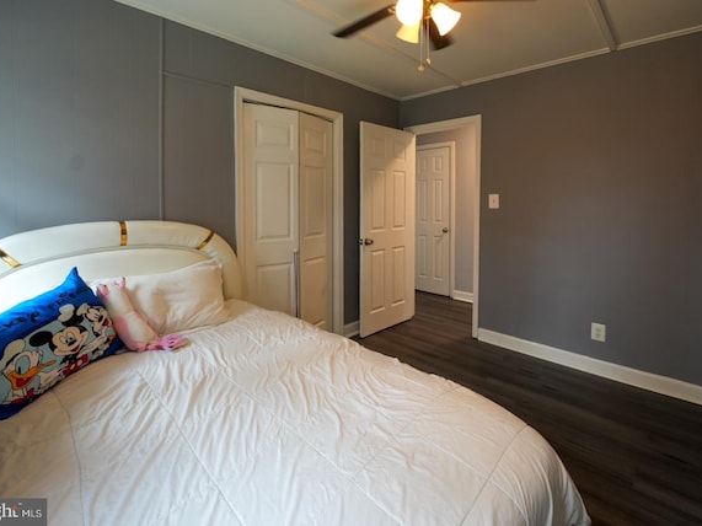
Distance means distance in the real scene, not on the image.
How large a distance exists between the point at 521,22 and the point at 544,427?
251 centimetres

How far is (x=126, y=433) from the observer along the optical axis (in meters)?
1.07

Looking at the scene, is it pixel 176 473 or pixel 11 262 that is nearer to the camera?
pixel 176 473

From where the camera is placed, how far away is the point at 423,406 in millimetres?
1183

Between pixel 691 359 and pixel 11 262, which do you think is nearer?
pixel 11 262

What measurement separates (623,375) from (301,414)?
8.96 ft

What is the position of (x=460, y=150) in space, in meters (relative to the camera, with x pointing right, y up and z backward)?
(1.51, 1.55, -5.00)

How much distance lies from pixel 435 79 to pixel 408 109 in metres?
0.62

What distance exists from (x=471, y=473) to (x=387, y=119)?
360 cm

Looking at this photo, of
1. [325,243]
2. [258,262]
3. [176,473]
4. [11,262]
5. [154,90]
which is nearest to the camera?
[176,473]

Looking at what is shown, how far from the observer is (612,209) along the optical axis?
2.71 m

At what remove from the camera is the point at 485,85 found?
331 centimetres

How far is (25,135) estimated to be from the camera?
1.88m

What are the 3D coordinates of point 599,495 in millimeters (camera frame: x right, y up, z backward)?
(1123, -1053, -1629)

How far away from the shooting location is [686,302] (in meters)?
2.45

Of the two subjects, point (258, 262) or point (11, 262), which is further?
point (258, 262)

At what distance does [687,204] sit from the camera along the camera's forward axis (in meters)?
2.41

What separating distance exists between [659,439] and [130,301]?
9.63 ft

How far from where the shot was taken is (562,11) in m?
2.16

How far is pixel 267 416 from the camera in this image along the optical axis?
1142mm

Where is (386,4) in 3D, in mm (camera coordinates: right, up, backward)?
(206, 1496, -2099)

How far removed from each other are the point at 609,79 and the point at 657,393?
7.56ft

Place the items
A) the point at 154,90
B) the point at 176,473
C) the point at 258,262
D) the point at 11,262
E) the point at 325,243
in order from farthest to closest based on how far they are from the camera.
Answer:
the point at 325,243
the point at 258,262
the point at 154,90
the point at 11,262
the point at 176,473
